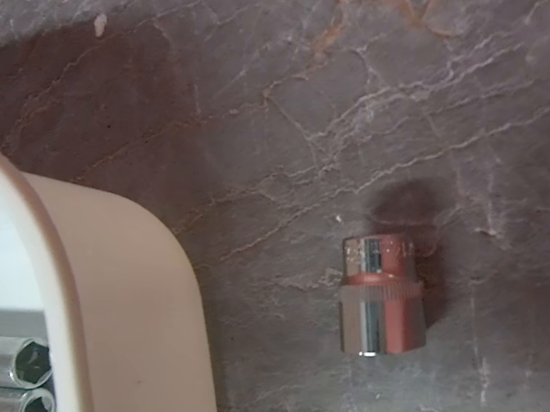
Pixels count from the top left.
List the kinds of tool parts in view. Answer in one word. Sockets
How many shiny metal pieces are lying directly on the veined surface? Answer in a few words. Just one
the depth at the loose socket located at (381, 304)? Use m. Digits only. 0.131
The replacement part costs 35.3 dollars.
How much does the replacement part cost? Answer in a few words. 35.3 dollars
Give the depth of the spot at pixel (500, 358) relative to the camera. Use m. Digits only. 0.133
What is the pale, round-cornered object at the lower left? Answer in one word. Container
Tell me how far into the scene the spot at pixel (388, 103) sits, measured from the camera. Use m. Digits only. 0.156
